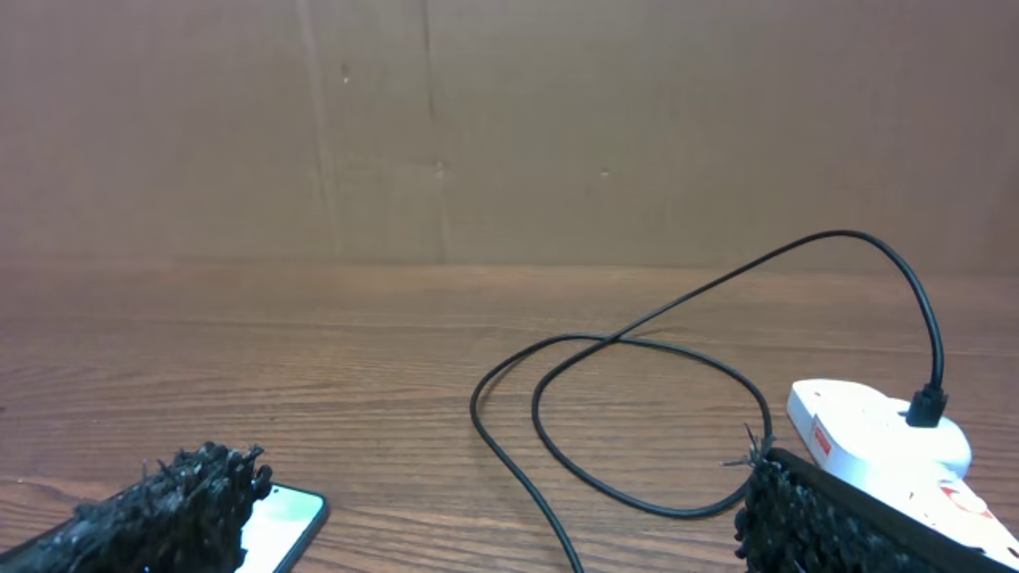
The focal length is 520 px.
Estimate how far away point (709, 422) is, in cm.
37.3
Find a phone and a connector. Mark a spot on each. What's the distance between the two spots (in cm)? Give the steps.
Phone: pixel (284, 524), depth ≈ 29.8 cm
Connector: pixel (929, 403), depth ≈ 27.2 cm
Offset in the image plane ≈ 36.1 cm
Depth offset = 29.8 - 27.2 = 2.6 cm
Straight-line distance = sqrt(offset in the image plane^2 + depth offset^2) = sqrt(36.1^2 + 2.6^2) = 36.2 cm
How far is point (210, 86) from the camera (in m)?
0.610
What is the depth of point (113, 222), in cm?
70.8
